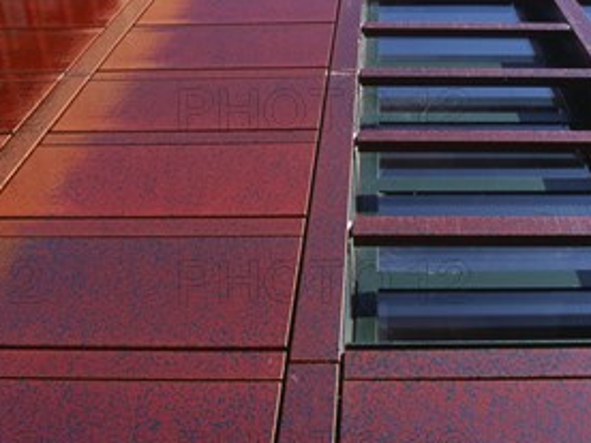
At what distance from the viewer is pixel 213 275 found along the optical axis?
13.4 ft

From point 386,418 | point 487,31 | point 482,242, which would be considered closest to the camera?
point 386,418

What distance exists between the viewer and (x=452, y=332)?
4073 millimetres

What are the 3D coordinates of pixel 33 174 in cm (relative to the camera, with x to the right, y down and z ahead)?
(-178, -34, 509)

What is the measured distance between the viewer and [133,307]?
3.93 meters

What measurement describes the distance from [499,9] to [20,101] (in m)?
5.26

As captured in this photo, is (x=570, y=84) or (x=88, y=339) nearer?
(x=88, y=339)

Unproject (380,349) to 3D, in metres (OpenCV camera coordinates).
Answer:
(0.43, 0.64, 3.55)

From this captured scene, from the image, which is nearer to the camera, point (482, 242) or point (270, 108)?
point (482, 242)

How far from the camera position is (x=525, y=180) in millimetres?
5152

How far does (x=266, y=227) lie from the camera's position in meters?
4.38

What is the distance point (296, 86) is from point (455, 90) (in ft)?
4.89

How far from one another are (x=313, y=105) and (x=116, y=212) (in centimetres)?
183

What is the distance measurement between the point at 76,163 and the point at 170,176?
0.73 metres

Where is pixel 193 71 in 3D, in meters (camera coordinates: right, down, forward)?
(-0.89, -1.35, 6.35)

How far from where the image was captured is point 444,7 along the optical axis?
796 cm

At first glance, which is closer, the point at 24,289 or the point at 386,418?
the point at 386,418

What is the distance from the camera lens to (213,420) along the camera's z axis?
330cm

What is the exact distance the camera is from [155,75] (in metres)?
6.32

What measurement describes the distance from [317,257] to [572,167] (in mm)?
2428

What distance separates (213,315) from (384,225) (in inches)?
45.1

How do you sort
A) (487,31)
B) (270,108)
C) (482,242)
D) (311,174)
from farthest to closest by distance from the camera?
(487,31) > (270,108) > (311,174) > (482,242)

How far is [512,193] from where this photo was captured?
16.6 ft
